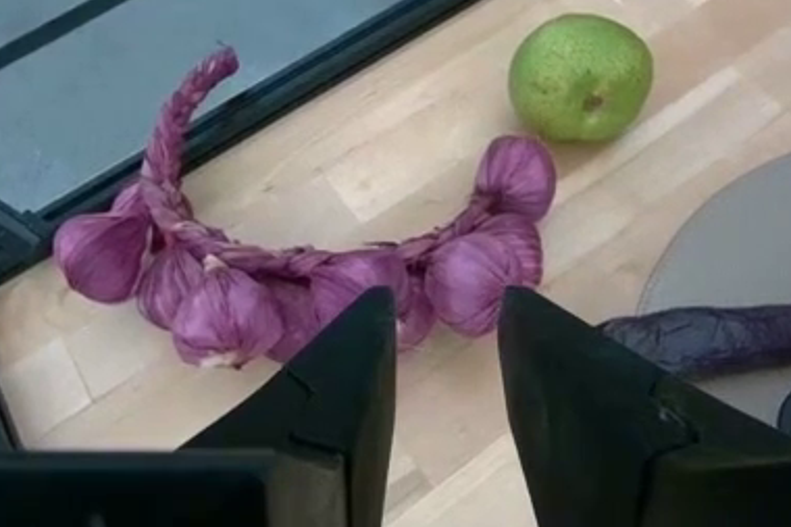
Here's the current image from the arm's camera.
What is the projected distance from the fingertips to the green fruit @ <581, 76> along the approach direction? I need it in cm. 27.9
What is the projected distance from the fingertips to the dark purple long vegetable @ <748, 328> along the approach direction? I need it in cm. 19.2
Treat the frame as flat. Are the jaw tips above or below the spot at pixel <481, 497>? above
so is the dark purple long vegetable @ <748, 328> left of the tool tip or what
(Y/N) N
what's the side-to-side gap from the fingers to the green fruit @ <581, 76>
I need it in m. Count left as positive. -0.101
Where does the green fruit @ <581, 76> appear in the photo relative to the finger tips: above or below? above
